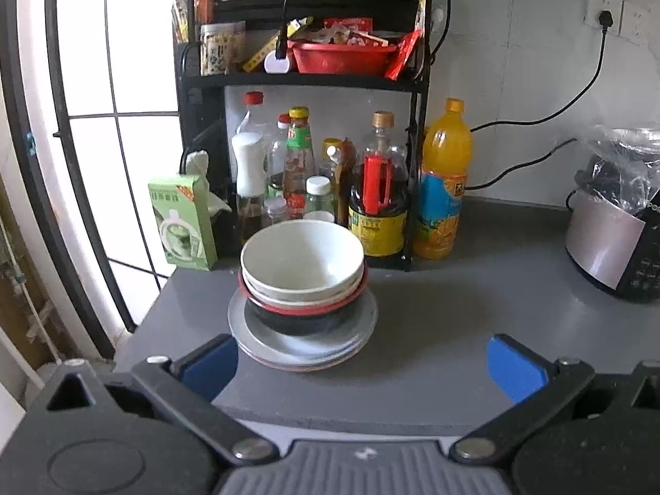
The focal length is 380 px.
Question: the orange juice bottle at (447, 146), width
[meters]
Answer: 0.075 meters

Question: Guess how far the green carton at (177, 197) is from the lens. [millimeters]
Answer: 554 millimeters

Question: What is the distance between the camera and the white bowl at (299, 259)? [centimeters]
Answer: 52.7 centimeters

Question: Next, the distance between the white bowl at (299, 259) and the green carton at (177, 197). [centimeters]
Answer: 23.1 centimeters

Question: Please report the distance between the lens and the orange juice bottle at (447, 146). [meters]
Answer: 0.580 meters

